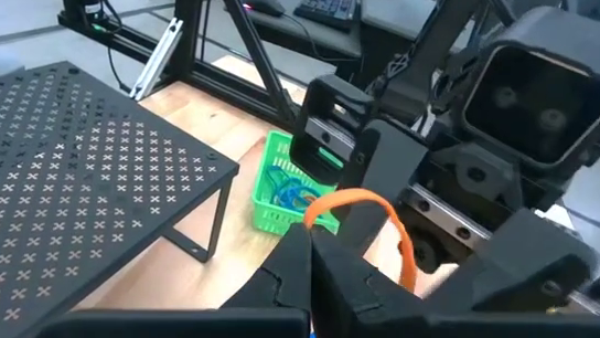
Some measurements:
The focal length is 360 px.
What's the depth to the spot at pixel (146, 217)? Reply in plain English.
The depth is 23.4 cm.
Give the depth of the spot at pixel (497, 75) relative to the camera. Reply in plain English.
14.7 cm or so.
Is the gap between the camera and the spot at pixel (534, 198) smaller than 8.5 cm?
no
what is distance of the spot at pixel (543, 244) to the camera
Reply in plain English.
12.7 cm from the camera.
